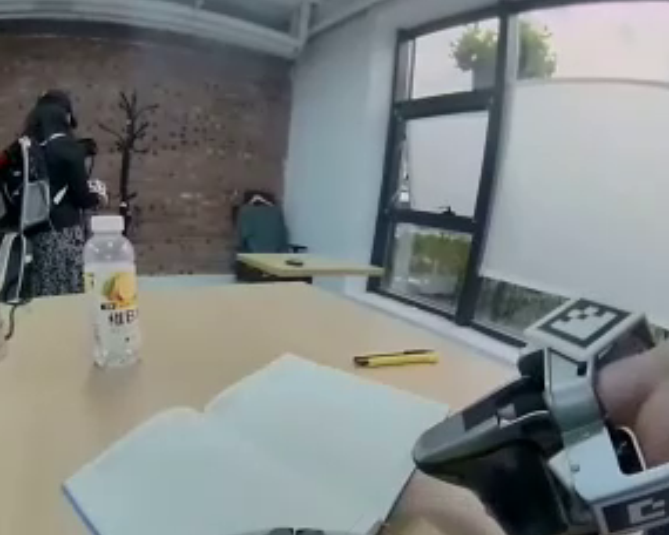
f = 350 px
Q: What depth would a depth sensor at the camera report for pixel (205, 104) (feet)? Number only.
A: 10.3
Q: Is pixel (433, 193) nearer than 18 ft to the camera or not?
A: Yes
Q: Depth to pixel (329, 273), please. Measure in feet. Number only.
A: 5.7
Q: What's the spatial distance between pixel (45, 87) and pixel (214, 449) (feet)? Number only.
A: 11.0
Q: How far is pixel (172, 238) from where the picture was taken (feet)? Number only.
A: 10.1
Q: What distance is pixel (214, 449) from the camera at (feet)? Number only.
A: 0.9
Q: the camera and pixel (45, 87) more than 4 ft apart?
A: Yes
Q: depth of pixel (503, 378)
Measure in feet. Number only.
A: 1.8
